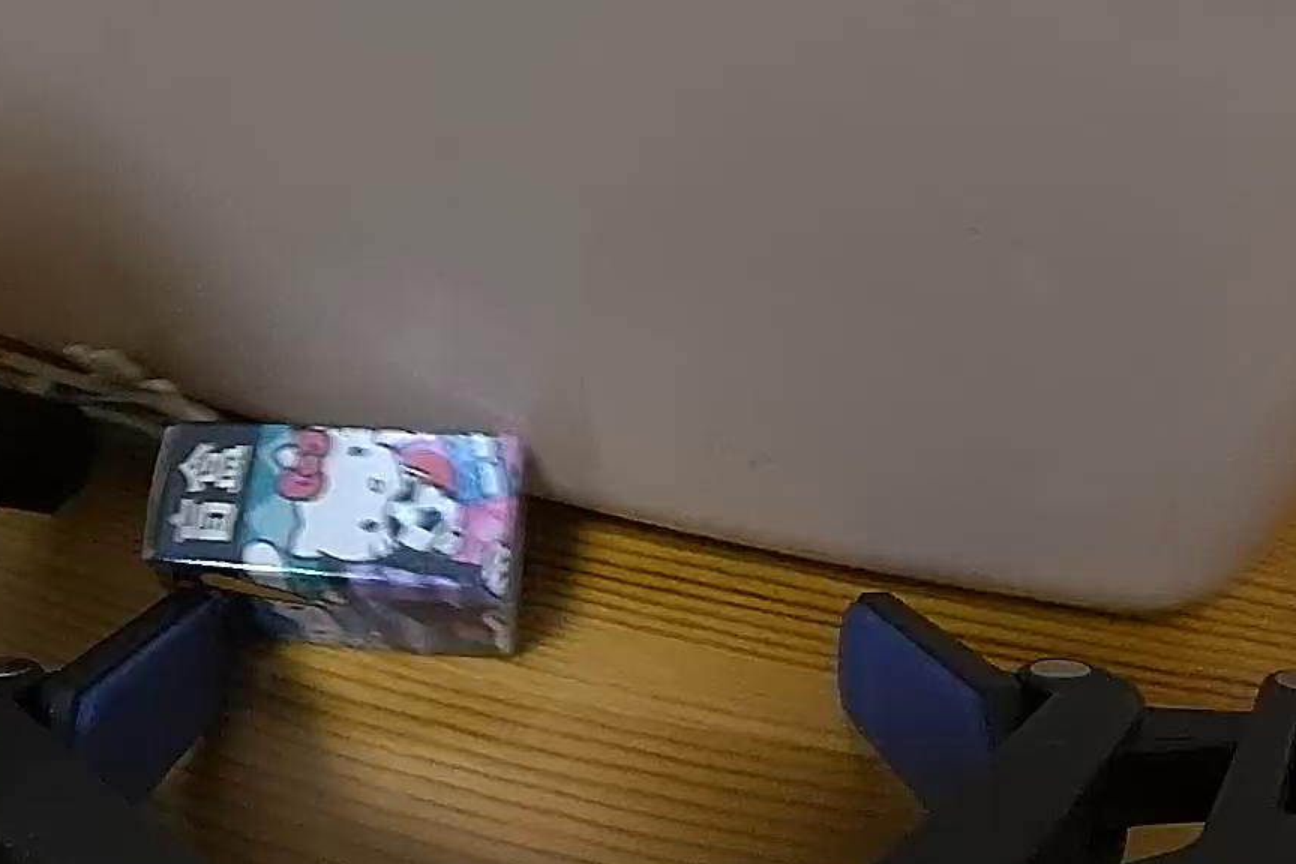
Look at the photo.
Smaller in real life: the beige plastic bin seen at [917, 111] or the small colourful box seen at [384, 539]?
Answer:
small colourful box
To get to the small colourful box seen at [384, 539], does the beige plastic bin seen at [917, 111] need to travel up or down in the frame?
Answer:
down
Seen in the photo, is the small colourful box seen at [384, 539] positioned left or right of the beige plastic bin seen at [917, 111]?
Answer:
left
